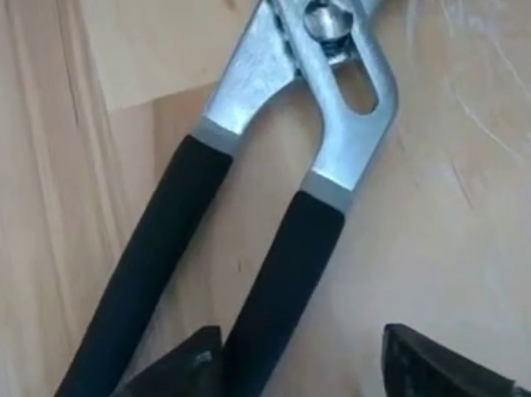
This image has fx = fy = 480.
How far does the arm still need to advance before the fingertips are even with the black-handled pliers at column 294, row 264? Reply in plain English. The approach-axis offset between the TCP and the black-handled pliers at column 294, row 264 is 0.6 centimeters.
Homework: given the wrist camera view, must the robot's hand move up or down to point directly at the black-handled pliers at column 294, row 264? Reply in plain English. In the gripper's camera frame, the direction toward the black-handled pliers at column 294, row 264 is up.
